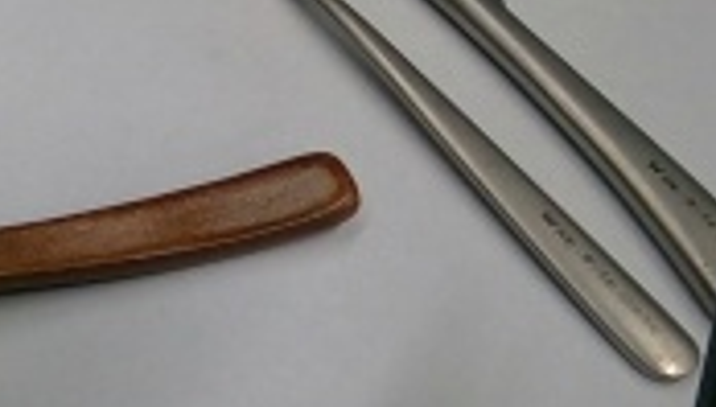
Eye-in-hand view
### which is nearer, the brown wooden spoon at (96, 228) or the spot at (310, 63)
The brown wooden spoon at (96, 228)

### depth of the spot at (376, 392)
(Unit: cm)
15.7 centimeters

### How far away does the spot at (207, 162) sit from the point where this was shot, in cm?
17.9 centimeters

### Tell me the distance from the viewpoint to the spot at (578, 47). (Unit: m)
0.233 meters

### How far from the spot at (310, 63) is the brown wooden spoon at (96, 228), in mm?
72 millimeters

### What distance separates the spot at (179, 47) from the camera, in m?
0.198 meters

